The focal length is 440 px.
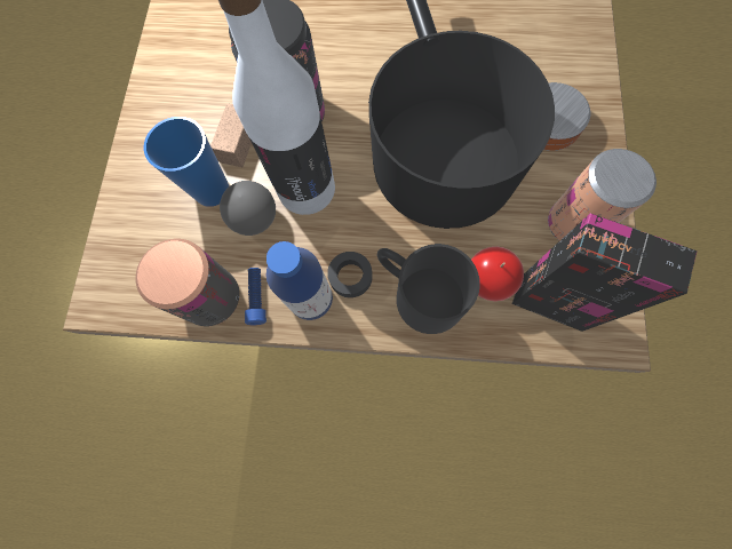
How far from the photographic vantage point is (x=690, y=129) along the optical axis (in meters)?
1.33

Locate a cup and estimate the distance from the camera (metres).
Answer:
[180, 150], 0.532 metres

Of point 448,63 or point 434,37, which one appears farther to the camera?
point 448,63

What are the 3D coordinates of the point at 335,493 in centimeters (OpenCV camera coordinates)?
(-7.4, 53.5, 107.7)

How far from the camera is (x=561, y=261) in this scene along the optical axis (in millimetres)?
390

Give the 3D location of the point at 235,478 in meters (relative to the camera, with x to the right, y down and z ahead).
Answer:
(-0.325, 0.507, 1.095)

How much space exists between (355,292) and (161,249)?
8.37 inches

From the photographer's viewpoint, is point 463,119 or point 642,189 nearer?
point 642,189

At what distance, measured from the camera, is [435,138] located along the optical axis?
1.945 ft

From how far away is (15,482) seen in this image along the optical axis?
1.11 metres

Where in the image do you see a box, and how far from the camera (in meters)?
[231,138], 0.565 meters

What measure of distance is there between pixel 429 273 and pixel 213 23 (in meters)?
0.50

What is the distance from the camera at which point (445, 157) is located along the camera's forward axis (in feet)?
1.92

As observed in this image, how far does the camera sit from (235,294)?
1.715 ft

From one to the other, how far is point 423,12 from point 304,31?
0.14m

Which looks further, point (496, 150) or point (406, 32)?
point (406, 32)

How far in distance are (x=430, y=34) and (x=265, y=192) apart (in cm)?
26.3

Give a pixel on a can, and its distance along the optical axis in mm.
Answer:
[604, 191], 435 mm

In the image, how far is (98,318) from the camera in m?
0.54

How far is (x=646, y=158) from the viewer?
1.30 meters
